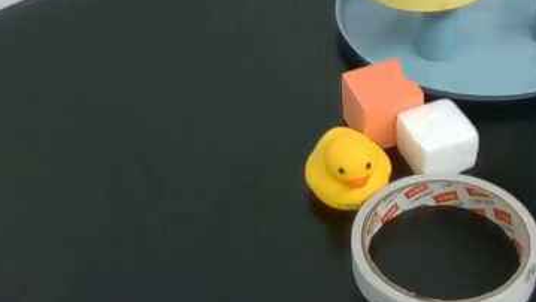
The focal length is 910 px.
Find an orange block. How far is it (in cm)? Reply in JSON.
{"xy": [379, 93], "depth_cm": 52.3}
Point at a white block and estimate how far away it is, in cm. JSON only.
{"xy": [436, 132], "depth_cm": 50.6}
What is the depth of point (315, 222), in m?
0.51
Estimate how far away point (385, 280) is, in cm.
45.4
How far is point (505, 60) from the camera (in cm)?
56.6
